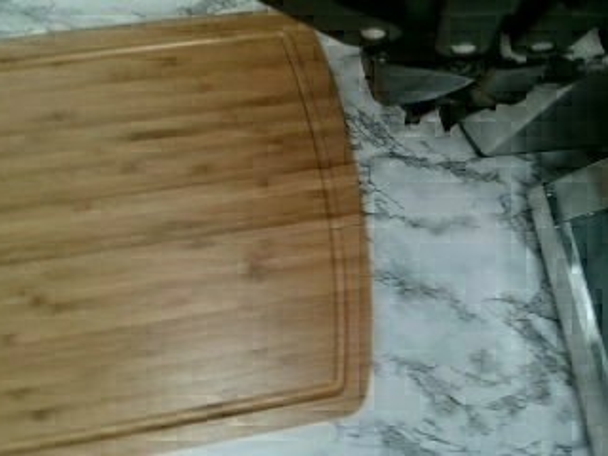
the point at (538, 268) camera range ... 43 cm
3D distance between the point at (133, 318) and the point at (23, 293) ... 7 cm
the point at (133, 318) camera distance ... 39 cm
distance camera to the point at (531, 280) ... 43 cm
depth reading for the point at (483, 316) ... 42 cm
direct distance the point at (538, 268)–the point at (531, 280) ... 1 cm
